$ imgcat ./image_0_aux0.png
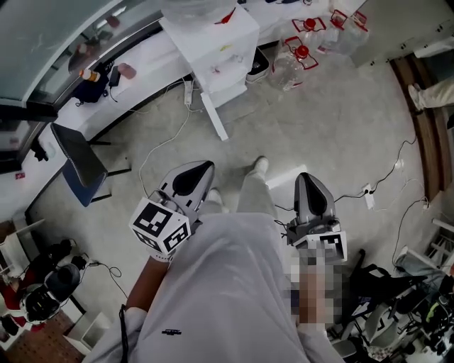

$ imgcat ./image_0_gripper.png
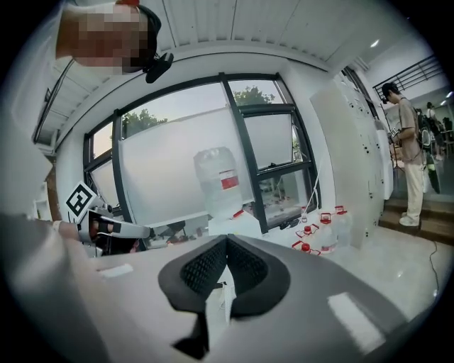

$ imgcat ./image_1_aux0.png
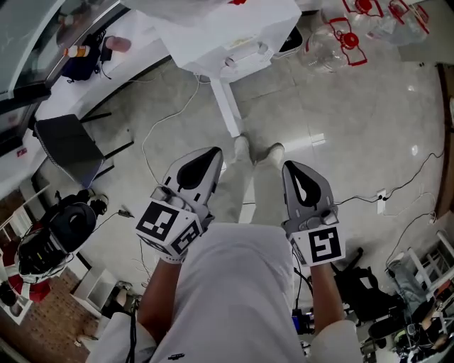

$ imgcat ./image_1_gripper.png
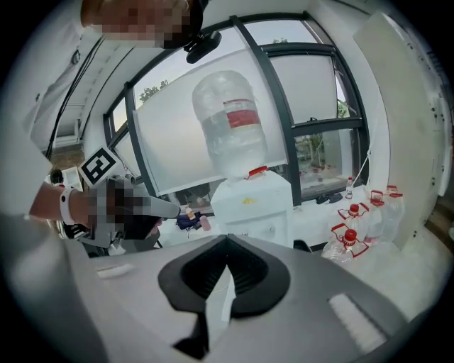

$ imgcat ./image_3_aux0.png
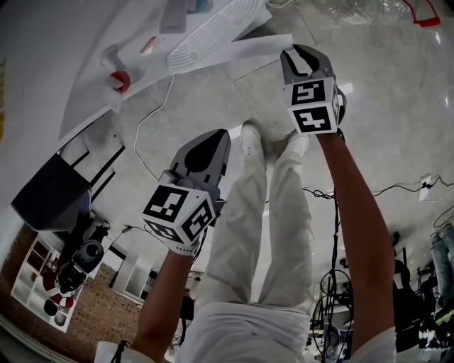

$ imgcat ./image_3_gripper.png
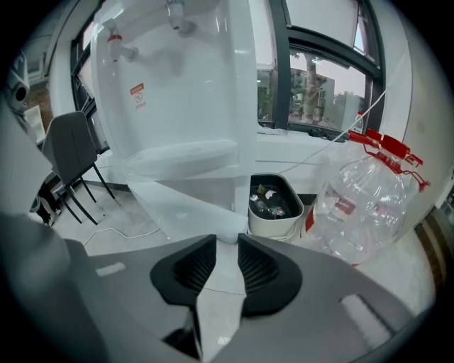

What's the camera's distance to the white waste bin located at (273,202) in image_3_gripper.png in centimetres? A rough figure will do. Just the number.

45

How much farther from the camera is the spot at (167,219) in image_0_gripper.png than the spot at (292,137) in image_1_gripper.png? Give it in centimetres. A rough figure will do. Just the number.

40

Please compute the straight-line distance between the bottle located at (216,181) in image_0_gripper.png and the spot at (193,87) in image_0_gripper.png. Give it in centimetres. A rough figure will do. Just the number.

152

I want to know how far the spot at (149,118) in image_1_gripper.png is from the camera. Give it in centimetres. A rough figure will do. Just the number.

105

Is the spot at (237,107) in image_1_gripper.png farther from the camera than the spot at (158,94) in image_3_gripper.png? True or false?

True.

